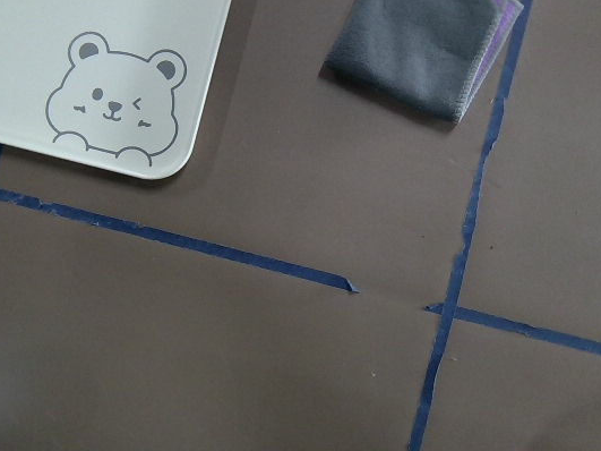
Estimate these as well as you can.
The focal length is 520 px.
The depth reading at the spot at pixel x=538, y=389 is 16.6 in.
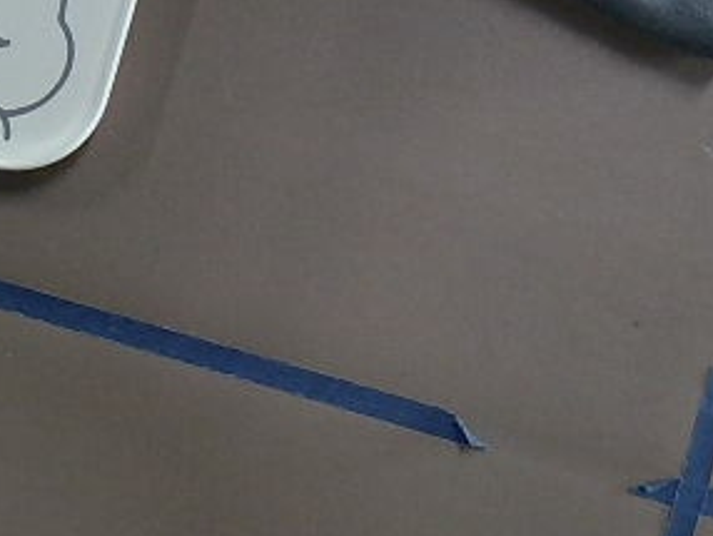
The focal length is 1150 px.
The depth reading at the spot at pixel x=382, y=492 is 15.9 in.
